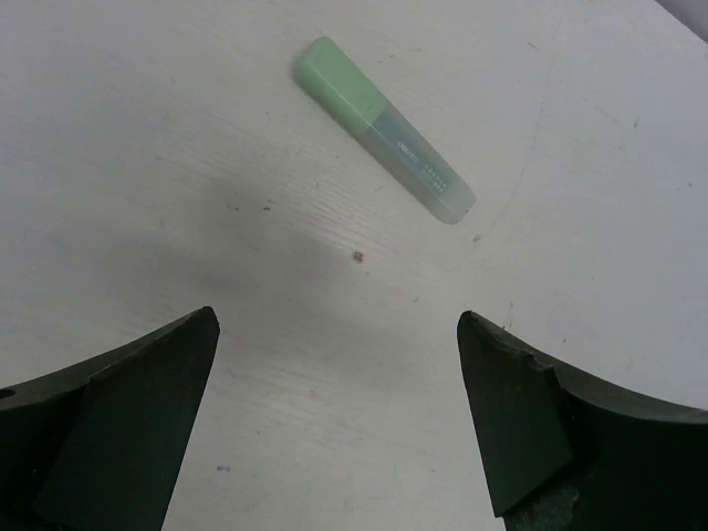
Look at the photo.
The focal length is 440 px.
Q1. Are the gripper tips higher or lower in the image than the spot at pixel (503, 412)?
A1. higher

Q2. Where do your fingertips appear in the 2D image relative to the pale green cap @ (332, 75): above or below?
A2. below

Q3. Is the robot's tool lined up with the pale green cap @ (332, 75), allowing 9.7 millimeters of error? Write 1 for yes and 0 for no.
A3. 0

